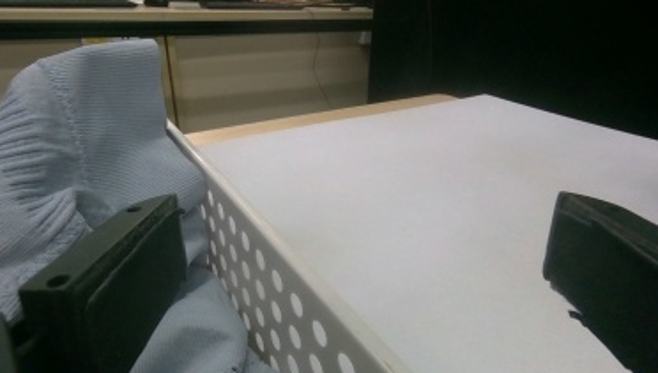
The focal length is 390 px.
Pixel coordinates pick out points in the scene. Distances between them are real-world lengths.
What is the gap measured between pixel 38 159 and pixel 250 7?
5.111 ft

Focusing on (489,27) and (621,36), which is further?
(489,27)

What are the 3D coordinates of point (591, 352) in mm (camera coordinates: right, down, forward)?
(146, 93, 214)

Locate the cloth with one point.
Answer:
(64, 149)

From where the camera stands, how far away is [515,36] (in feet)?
3.54

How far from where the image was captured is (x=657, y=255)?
65mm

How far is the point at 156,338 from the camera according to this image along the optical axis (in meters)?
0.14

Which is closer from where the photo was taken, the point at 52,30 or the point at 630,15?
the point at 630,15

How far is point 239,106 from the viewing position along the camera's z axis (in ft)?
5.29

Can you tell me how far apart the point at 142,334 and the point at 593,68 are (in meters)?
1.10

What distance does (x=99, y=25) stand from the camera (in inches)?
44.96

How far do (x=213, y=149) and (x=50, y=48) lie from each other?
1073 millimetres

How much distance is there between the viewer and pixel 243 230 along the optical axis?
17.2 centimetres

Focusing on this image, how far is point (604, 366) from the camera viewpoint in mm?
206

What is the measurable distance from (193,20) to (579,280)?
4.508ft

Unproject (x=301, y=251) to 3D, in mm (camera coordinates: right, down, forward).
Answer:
(-20, 48, 283)

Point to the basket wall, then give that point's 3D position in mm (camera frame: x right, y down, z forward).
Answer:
(287, 297), at (-16, 42, 145)

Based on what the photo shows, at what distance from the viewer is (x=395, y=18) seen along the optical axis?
4.603 ft

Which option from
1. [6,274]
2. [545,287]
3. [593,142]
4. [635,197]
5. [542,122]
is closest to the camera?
[6,274]
